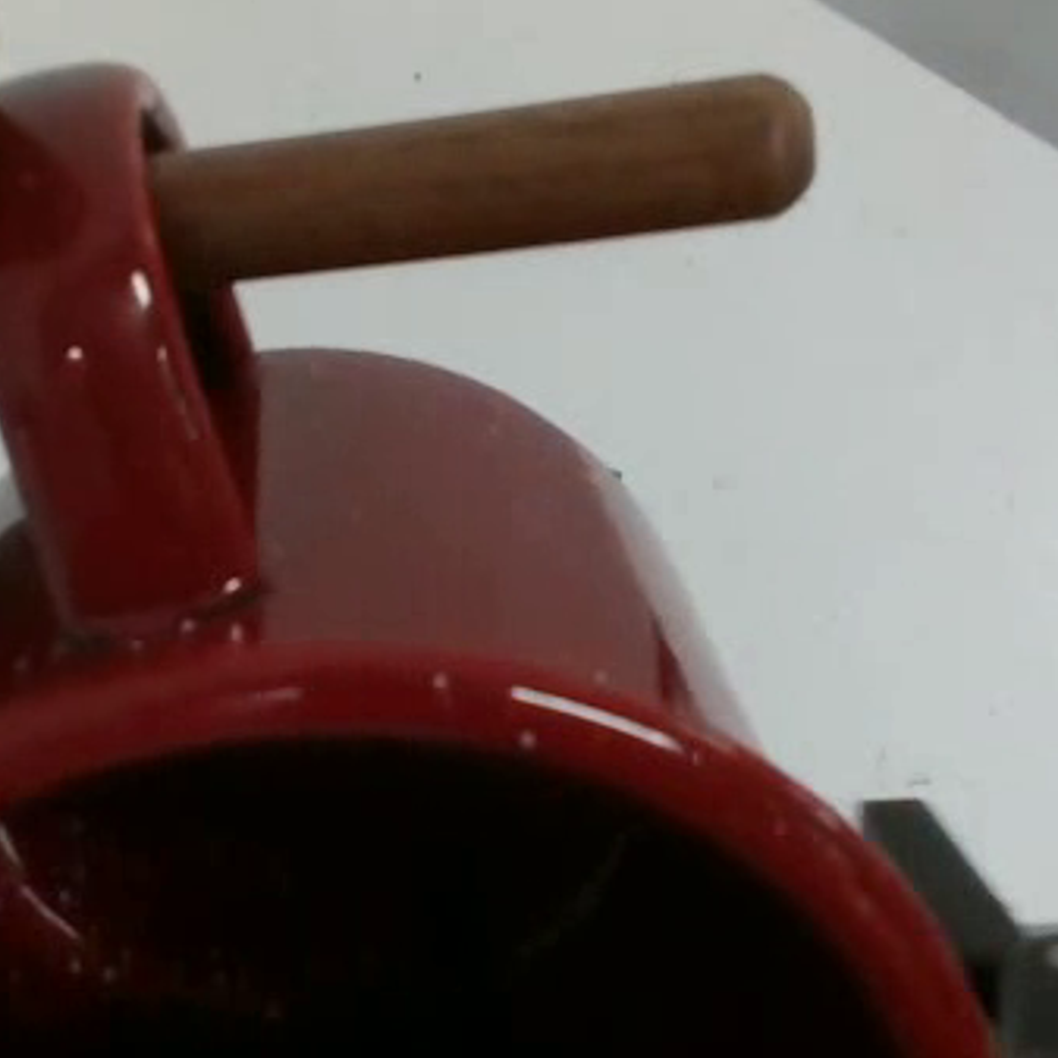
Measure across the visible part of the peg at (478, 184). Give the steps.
Actual span ~ 4.3 cm
Edges: (164, 227), (814, 139)
Span in pixels = sqrt((814 - 164)**2 + (227 - 139)**2) = 656 px
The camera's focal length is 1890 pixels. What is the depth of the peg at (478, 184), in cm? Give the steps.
Depth = focal length * actual span / span in pixels = 1890 * 4.3 / 656 = 12.4 cm
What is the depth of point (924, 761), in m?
0.461
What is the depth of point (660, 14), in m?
0.564
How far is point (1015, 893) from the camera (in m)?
0.450
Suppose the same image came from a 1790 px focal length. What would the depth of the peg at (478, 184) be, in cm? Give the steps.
Depth = focal length * actual span / span in pixels = 1790 * 4.3 / 656 = 11.7 cm
